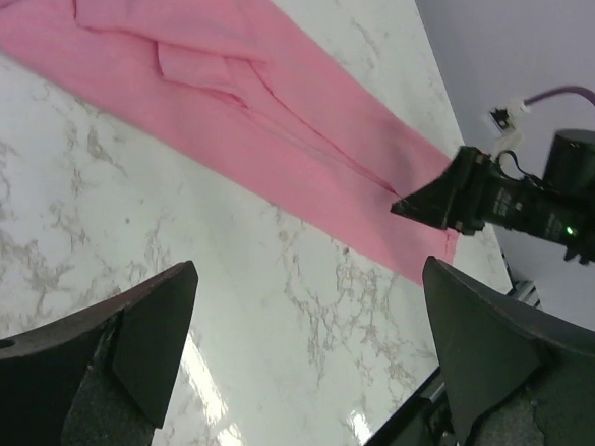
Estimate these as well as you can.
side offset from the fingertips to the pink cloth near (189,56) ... Left by 13.0 cm.
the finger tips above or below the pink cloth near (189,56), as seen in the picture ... Below.
